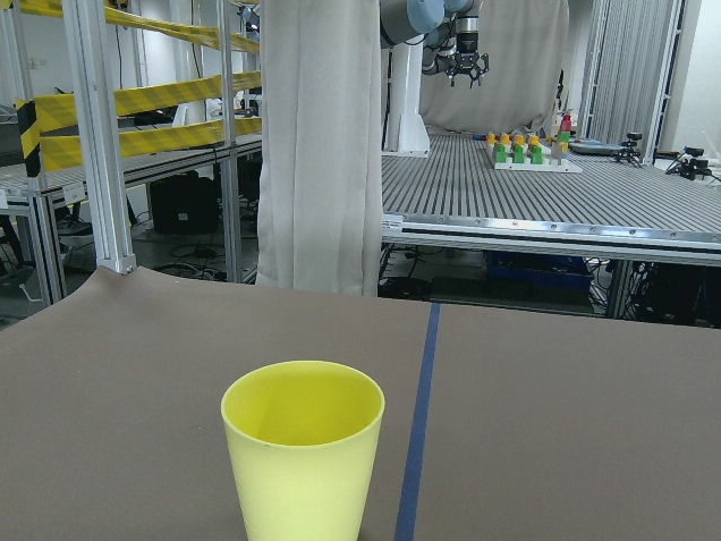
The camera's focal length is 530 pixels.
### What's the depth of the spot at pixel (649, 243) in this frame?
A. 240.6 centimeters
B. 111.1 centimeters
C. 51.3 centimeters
B

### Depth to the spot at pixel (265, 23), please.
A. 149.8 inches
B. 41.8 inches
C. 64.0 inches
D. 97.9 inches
B

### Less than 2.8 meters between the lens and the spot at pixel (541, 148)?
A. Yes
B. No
A

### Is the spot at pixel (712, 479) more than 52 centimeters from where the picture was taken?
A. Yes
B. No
B

